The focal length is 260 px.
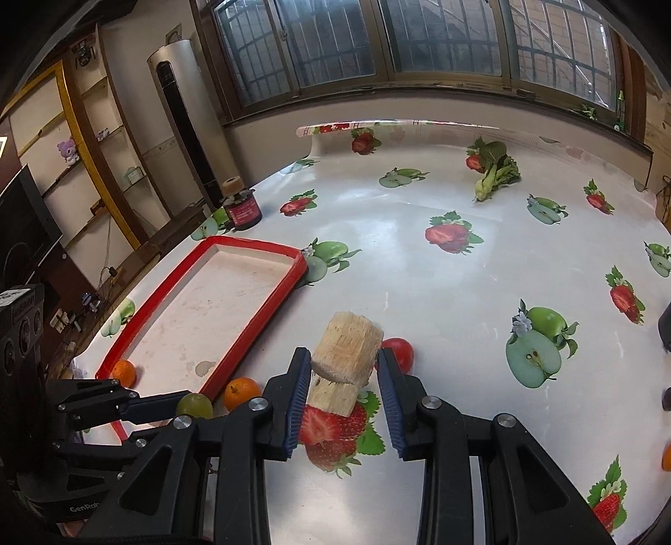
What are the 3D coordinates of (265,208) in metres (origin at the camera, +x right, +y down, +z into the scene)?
(-0.149, -0.156, 0.468)

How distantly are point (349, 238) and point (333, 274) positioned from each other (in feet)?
0.217

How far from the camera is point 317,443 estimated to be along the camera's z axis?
0.174 metres

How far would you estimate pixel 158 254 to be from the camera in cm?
149.2

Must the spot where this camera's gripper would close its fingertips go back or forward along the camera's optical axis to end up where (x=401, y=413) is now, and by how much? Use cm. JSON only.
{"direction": "back", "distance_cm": 5.2}

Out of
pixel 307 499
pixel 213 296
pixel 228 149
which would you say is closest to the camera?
pixel 307 499

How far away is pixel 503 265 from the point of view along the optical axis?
0.826ft

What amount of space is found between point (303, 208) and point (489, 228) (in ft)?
0.979

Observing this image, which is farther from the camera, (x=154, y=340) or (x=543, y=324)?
(x=154, y=340)

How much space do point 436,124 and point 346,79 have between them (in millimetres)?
1151

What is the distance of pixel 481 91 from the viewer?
2.488 feet

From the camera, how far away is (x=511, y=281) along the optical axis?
235mm

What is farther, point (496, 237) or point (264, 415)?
point (496, 237)

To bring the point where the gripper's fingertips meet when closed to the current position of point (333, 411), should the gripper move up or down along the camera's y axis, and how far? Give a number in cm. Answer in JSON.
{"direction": "down", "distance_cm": 4.8}

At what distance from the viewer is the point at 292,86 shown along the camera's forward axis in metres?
1.301

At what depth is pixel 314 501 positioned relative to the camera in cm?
14.1

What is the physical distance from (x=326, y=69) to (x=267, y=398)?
1.841 metres

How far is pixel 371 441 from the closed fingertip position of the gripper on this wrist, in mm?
89

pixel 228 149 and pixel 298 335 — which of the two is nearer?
pixel 298 335

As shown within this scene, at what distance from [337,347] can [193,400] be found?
109 millimetres

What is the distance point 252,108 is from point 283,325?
208.4cm

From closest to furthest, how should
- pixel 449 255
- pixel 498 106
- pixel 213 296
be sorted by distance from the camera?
pixel 449 255 → pixel 213 296 → pixel 498 106

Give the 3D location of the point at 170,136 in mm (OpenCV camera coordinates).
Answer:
(-1434, -1272, 1516)

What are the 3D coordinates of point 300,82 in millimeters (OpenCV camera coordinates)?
(-280, -1398, 1318)

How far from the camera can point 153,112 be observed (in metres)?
1.263

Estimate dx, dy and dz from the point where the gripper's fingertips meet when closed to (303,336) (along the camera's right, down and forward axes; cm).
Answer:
(-3.9, 1.1, 11.8)

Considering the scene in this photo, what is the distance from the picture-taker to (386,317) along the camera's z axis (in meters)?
0.242
